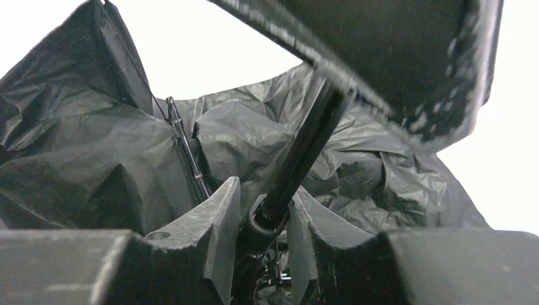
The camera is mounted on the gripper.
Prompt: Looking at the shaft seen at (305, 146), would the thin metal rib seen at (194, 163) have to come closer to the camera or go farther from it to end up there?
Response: Closer.

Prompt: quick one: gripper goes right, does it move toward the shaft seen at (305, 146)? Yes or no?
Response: Yes.

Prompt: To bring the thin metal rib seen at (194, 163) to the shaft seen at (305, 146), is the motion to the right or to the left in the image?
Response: Right.

